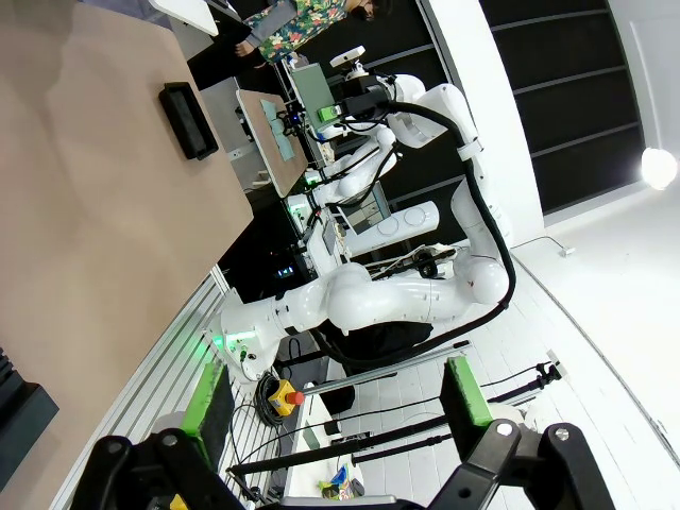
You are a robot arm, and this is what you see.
Which is the closer of the two, the spot at pixel column 205, row 184 or the spot at pixel column 564, row 40? spot at pixel column 205, row 184
Does the spot at pixel column 609, row 248 appear deeper in the image than the spot at pixel column 588, row 224? (yes/no) no
Quick check: how far is the spot at pixel column 224, row 123 from the spot at pixel column 205, row 184? Answer in m. Digits only. 2.81
From where this photo was taken, how far away is the spot at pixel column 483, row 288? Answer in m. Digits only. 0.81
Say whether the spot at pixel column 139, row 287 sits closer to the lens than the spot at pixel column 224, row 123 does. (yes/no) yes
